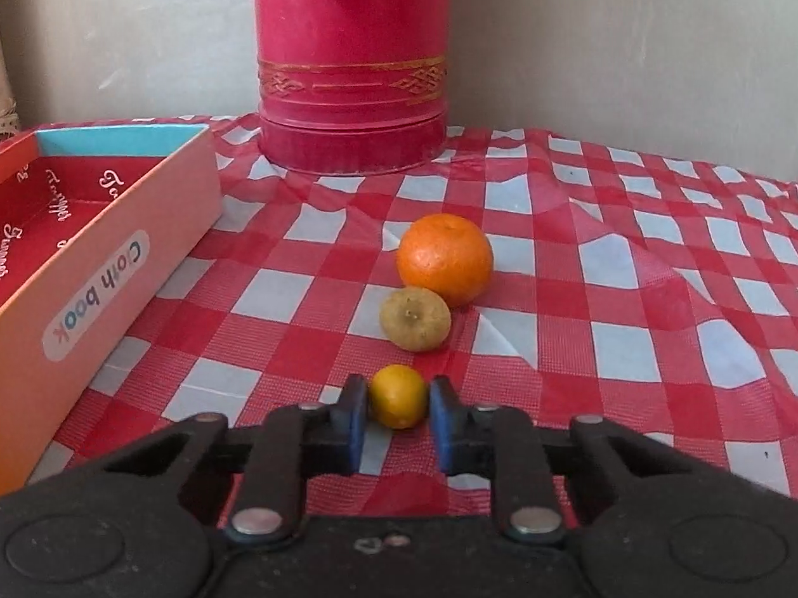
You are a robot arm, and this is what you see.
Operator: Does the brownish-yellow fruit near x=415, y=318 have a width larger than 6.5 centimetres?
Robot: No
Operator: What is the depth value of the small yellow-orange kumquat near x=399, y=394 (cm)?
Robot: 14.6 centimetres
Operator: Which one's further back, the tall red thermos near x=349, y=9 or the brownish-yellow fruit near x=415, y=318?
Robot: The tall red thermos
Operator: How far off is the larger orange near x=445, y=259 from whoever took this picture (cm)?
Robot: 18.6 centimetres
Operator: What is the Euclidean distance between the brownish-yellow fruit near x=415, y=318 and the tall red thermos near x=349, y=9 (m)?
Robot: 0.192 metres
